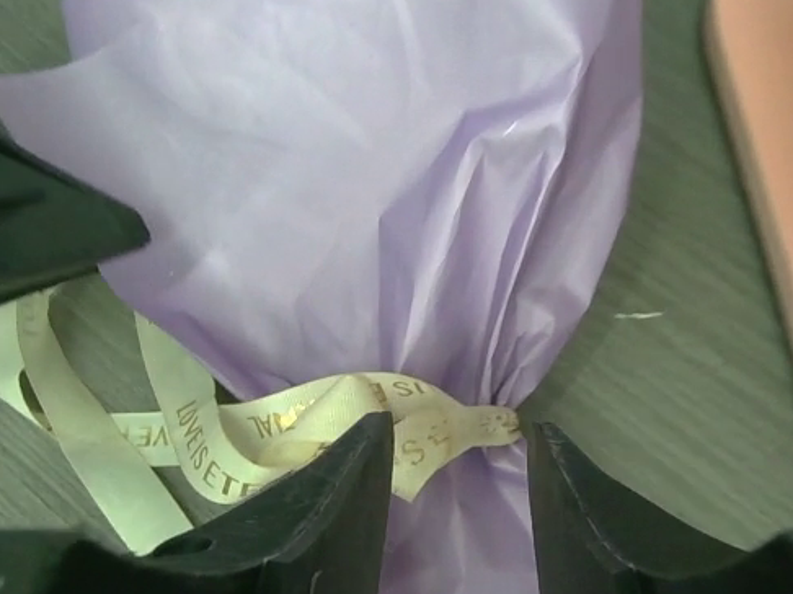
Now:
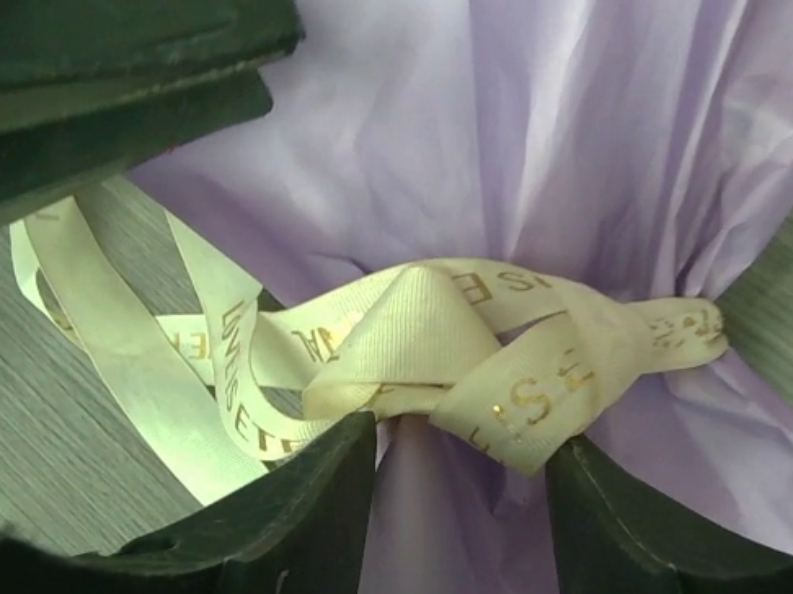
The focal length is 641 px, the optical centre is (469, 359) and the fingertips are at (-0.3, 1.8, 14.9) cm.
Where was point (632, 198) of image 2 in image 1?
[467, 347]
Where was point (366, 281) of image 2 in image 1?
[309, 384]
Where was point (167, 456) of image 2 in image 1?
[115, 519]
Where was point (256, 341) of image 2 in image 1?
[222, 421]
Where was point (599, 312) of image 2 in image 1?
[453, 405]
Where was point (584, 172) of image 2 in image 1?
[441, 331]
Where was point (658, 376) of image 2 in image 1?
[480, 449]
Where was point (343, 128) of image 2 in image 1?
[286, 294]
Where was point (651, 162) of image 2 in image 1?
[479, 328]
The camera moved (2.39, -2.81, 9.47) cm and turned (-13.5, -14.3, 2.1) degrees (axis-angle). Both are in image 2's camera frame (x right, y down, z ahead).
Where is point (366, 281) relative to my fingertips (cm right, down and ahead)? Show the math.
Match in image 1: (309, 384)
Lens distortion: small
Corrected for the turn = (309, 384) rotated by (13.5, 14.3, -2.1) degrees = (470, 235)
Parallax in x = 470 - 366 = 104 px
Pixels from centre = 470 - 469 = 1 px
Depth = (focal length · move right - pixels from centre · move ahead) / parallax = (641 · 2.39 - 1 · 9.47) / 104 = (1531.99 - 9.47) / 104 = 1522.52 / 104 = 14.6 cm
Right of the camera = (x - centre x) · depth / focal length = (366 - 469) · 14.6 / 641 = -2.3 cm
Down from the camera = (y - centre y) · depth / focal length = (281 - 359) · 14.6 / 641 = -1.8 cm
From the fingertips = (right, down, depth) - fingertips = (-2.3, -1.8, 14.6) - (-0.3, 1.8, 14.9) = (-2.0, -3.6, -0.3) cm
If I closed now, would that point be between the fingertips? no
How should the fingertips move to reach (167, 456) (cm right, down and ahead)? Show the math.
Match in image 1: (115, 519)
Lens distortion: small
Corrected for the turn = (115, 519) rotated by (13.5, 14.3, -2.1) degrees = (312, 365)
Parallax in x = 312 - 167 = 145 px
Pixels from centre = 312 - 469 = -157 px
Depth = (focal length · move right - pixels from centre · move ahead) / parallax = (641 · 2.39 - (-157) · 9.47) / 145 = (1531.99 - (-1486.79)) / 145 = 3018.78 / 145 = 20.8 cm
Right of the camera = (x - centre x) · depth / focal length = (167 - 469) · 20.8 / 641 = -9.8 cm
Down from the camera = (y - centre y) · depth / focal length = (456 - 359) · 20.8 / 641 = 3.1 cm
From the fingertips = (right, down, depth) - fingertips = (-9.8, 3.1, 20.8) - (-0.3, 1.8, 14.9) = (-9.5, 1.3, 5.9) cm
If I closed now, would that point be between the fingertips? no
